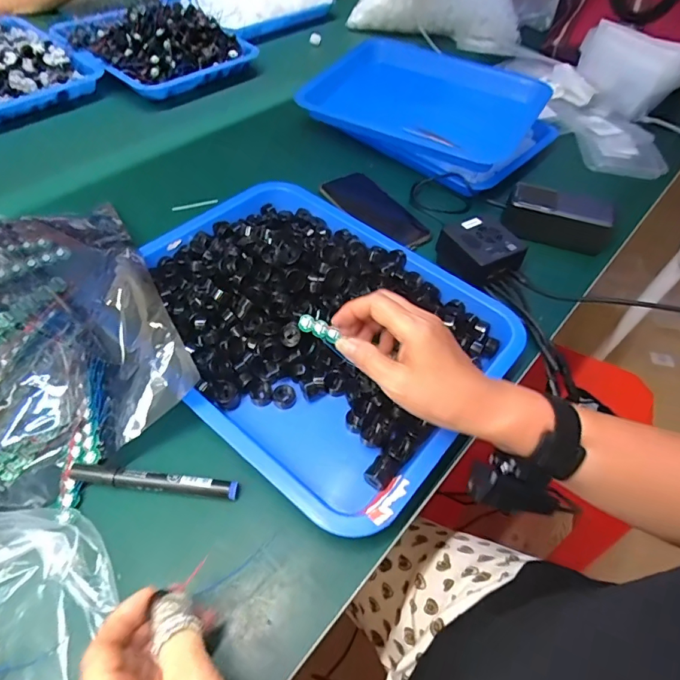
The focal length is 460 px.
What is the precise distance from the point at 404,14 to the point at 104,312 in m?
0.79

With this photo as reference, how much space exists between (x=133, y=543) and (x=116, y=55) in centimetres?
78.3

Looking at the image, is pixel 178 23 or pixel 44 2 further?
pixel 44 2

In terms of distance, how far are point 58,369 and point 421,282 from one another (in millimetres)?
370

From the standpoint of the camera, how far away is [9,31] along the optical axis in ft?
2.53

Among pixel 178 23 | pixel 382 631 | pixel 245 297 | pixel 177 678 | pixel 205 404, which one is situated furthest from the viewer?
pixel 178 23

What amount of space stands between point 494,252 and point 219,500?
1.267ft

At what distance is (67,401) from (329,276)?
0.26 meters

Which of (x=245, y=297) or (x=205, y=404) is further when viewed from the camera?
(x=245, y=297)

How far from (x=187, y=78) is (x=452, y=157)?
471 mm

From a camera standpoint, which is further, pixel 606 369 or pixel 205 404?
pixel 606 369

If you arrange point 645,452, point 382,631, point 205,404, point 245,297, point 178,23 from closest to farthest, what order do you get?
point 645,452 < point 205,404 < point 245,297 < point 382,631 < point 178,23

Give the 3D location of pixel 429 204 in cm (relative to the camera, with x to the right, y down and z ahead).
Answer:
(12.6, -19.1, 64.3)

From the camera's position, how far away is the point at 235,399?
1.399 feet

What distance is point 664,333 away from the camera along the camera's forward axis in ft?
4.59

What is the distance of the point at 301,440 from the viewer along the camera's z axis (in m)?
0.42

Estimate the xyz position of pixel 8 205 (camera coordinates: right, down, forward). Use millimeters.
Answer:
(-560, -228, 773)

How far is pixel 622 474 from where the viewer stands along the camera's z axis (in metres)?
0.33

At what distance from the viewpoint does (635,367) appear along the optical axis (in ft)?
4.76

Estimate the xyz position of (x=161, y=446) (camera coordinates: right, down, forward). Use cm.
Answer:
(-15.2, 9.1, 38.9)

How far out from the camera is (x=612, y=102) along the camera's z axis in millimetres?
789

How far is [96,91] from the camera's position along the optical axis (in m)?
0.78

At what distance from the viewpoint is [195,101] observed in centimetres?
80.0
